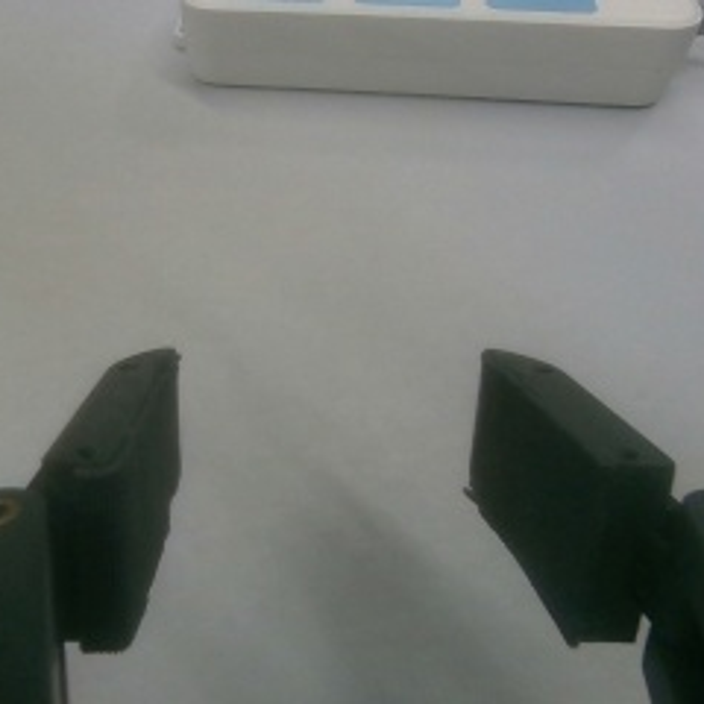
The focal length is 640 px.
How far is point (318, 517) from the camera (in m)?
0.14
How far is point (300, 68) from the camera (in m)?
0.22
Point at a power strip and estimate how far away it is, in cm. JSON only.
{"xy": [444, 45], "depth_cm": 20.5}
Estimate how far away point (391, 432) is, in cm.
14.7
